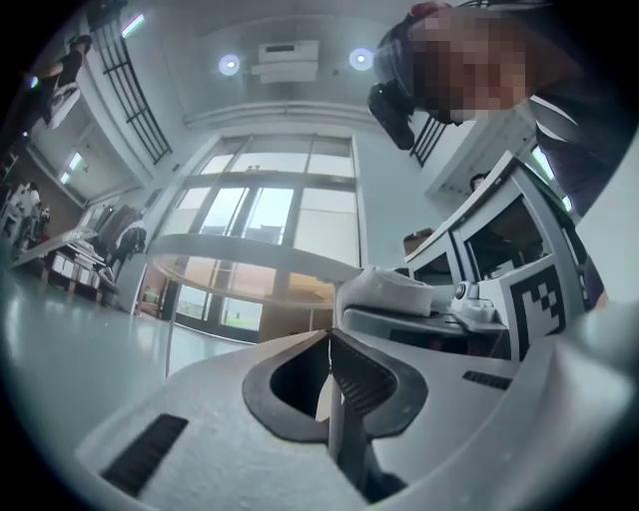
1. Could you estimate how far the surface at [296, 193] is from the camera (metres)? Just the number.
2.44
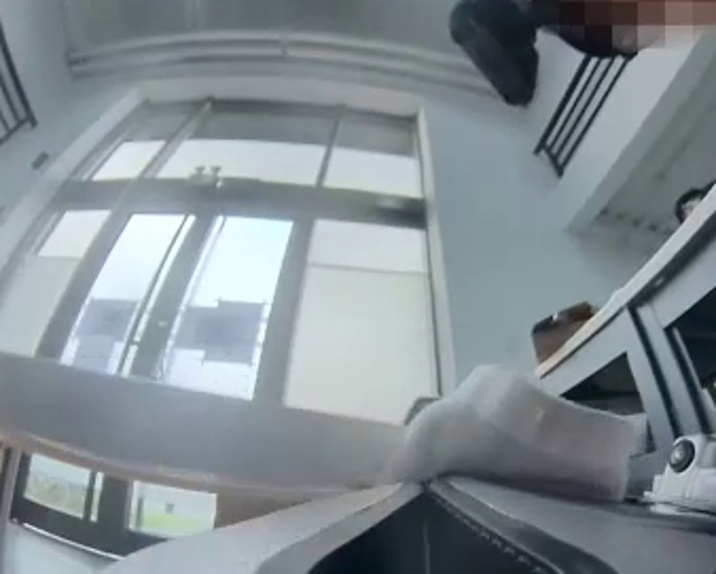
2. Could you estimate how far the surface at [284, 70] is from the camera (metres)? Just the number.
3.68
